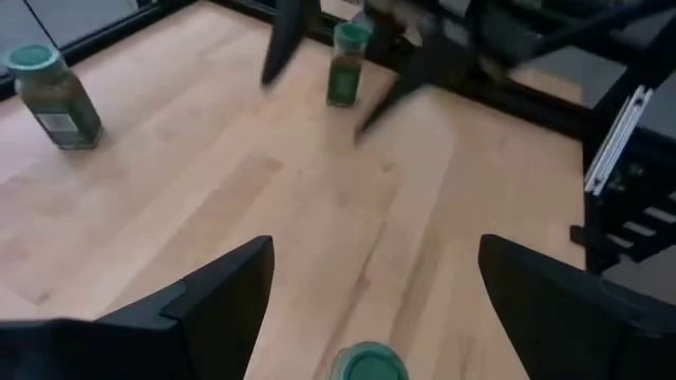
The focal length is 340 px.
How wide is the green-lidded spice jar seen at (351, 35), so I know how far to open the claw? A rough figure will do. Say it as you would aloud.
Four centimetres

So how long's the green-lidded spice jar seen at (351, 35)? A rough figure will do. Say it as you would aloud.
Eleven centimetres

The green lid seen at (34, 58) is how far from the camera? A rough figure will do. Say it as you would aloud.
Thirty-two centimetres

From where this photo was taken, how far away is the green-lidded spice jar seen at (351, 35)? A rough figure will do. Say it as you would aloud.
Forty-four centimetres

